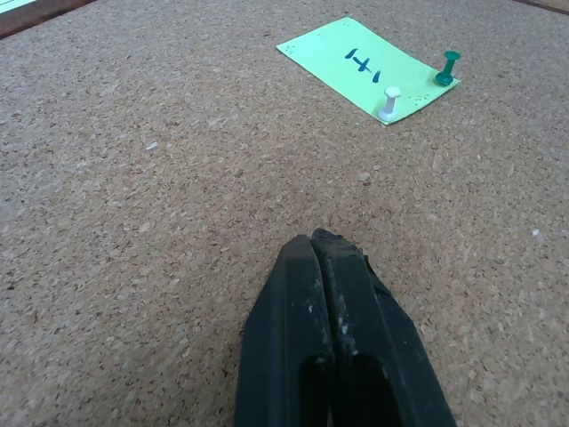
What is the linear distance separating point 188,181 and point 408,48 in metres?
0.136

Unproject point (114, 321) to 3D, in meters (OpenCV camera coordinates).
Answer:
(-0.044, 0.027, 0.089)

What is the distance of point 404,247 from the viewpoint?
0.107 meters

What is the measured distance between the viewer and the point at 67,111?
0.442 feet

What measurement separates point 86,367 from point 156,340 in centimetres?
1.7

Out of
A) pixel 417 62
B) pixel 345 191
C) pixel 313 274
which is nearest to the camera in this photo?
pixel 313 274

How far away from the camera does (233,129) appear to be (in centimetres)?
13.4

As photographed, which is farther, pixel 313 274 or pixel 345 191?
pixel 345 191

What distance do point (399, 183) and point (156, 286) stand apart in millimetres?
86

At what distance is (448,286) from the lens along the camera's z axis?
101mm

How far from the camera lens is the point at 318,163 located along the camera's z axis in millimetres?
126

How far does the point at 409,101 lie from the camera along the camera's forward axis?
150 mm

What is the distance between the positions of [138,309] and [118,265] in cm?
1.5

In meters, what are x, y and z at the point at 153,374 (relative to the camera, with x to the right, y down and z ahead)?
(-0.031, 0.038, 0.083)

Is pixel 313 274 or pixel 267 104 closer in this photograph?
pixel 313 274

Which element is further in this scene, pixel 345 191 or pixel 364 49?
pixel 364 49

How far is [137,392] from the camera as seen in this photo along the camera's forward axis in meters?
0.080

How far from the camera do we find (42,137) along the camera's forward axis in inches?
4.95

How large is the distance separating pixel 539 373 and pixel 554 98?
0.434ft

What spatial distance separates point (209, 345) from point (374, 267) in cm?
5.1

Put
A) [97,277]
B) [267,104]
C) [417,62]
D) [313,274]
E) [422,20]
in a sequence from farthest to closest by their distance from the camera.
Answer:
[422,20], [417,62], [267,104], [97,277], [313,274]

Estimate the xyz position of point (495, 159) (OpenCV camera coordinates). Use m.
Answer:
(0.081, -0.022, 0.133)

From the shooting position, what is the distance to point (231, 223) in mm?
109
